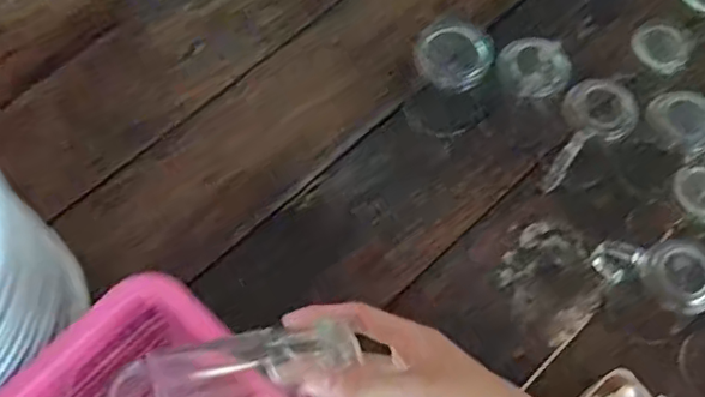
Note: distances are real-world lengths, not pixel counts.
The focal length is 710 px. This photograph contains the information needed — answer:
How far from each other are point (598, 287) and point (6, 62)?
0.615 m

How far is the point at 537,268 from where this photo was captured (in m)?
0.638

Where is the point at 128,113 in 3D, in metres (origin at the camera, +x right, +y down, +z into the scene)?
(-0.217, -0.081, 0.719)

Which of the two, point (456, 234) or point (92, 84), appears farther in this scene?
point (92, 84)

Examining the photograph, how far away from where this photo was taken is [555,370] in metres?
0.623

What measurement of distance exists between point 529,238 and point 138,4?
0.470 metres

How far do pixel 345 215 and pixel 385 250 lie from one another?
0.050 m

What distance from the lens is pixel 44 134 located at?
69.9cm

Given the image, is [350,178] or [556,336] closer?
[556,336]

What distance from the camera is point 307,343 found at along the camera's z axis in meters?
0.365

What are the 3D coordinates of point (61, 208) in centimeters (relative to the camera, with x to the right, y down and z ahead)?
(-26.6, 1.1, 67.0)

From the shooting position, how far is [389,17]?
75.1 centimetres

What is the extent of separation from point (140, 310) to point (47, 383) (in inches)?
3.38

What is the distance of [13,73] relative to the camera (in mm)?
731

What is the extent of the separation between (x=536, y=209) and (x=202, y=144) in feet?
1.090

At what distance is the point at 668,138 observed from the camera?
60.7cm

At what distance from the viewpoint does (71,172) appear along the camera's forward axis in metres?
0.687

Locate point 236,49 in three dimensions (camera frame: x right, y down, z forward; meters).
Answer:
(-0.114, -0.147, 0.738)

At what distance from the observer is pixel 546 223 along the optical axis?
0.651m

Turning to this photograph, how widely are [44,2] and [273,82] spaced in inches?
10.45
